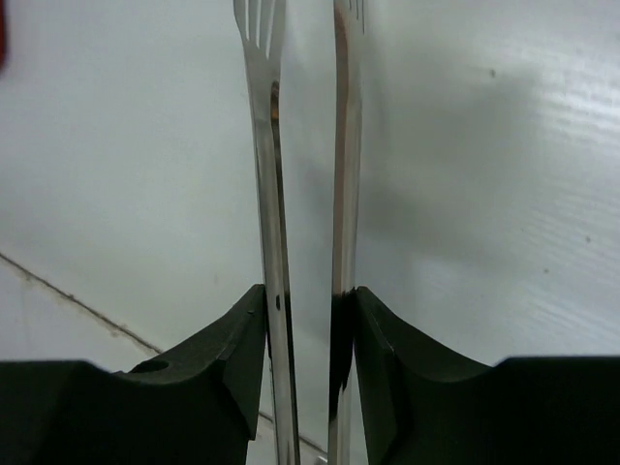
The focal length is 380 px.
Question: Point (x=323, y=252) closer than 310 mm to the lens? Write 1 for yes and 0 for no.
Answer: 1

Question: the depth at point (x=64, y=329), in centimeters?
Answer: 32.9

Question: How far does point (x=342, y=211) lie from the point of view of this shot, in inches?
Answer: 7.3

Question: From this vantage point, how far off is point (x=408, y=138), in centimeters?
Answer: 16.7

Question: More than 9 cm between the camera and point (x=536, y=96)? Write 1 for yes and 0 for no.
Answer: 1

